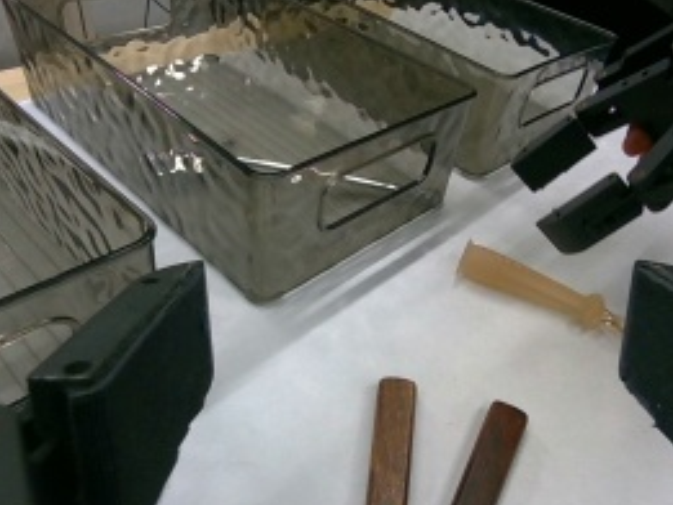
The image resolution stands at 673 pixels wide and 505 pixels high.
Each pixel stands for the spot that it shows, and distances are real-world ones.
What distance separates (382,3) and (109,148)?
35.4cm

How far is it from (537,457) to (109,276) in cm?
17.8

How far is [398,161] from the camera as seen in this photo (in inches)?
12.33

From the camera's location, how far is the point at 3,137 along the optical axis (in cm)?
27.7

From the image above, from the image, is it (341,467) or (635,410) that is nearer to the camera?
(341,467)

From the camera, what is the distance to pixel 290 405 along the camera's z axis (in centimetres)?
23.5

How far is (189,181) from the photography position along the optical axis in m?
0.268

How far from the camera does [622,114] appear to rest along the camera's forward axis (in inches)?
10.64

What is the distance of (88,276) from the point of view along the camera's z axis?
17.9 centimetres

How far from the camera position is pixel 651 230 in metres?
0.355

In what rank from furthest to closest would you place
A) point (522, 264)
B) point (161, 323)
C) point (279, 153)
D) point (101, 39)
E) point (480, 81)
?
point (101, 39) → point (279, 153) → point (480, 81) → point (522, 264) → point (161, 323)

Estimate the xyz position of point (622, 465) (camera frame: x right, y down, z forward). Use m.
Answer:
(0.120, 0.089, 0.225)

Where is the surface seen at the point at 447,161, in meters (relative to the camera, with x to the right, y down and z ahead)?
(0.065, -0.053, 0.322)

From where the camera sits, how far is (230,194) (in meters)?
0.244

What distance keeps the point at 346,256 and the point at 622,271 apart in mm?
165

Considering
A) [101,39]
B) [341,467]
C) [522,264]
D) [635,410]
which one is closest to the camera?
[341,467]

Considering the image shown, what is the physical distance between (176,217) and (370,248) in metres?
0.104

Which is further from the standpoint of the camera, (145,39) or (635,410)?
(145,39)

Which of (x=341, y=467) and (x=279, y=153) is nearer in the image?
(x=341, y=467)

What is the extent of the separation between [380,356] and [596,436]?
0.100m

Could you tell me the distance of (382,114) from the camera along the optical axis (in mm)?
366

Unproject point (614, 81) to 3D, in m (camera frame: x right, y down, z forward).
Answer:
(0.142, -0.088, 0.276)
